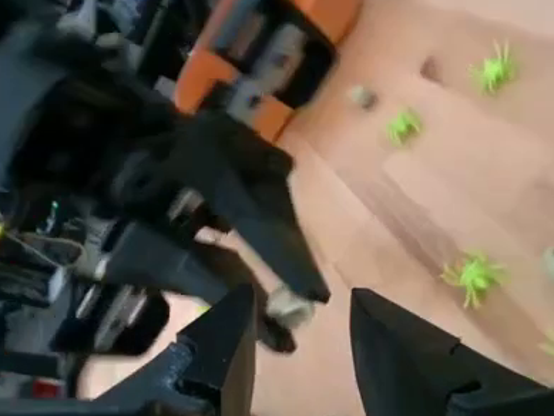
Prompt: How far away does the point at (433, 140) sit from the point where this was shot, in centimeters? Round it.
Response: About 30 centimeters.

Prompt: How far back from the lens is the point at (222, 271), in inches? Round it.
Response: About 7 inches.

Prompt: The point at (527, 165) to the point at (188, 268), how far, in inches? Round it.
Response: About 7 inches.

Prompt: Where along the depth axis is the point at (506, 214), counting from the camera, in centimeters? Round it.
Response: About 24 centimeters.

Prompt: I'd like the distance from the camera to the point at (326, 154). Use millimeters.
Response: About 394 millimeters.

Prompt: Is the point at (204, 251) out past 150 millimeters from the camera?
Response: Yes.

